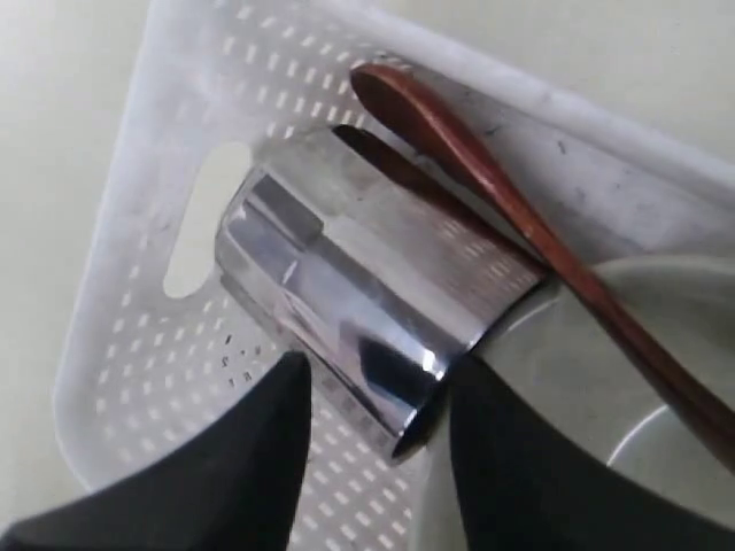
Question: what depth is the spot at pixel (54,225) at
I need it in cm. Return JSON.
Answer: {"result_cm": 32.4}

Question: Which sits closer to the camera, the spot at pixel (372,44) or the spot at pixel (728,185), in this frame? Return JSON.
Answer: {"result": "spot at pixel (728,185)"}

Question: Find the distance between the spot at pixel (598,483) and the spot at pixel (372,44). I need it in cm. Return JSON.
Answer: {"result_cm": 16.4}

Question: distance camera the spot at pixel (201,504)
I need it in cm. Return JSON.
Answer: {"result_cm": 6.2}

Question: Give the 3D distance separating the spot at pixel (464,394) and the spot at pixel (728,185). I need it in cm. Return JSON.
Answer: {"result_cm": 9.6}

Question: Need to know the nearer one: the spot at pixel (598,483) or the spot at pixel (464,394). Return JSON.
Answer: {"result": "spot at pixel (598,483)"}

